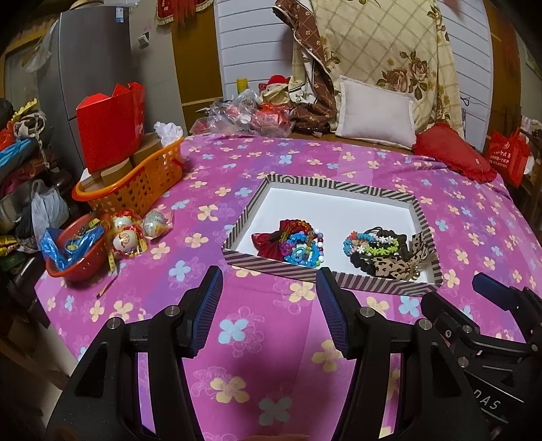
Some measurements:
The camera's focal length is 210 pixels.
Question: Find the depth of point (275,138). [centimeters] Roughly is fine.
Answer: 77 cm from the camera.

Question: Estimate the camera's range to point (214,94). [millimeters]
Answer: It's roughly 1126 mm from the lens.

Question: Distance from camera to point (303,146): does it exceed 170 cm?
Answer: Nope

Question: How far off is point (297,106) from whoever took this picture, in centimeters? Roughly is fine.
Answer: Its depth is about 88 cm.

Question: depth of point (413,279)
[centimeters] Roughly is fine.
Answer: Roughly 26 cm.

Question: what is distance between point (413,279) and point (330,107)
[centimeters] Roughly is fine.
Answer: They're about 87 cm apart.

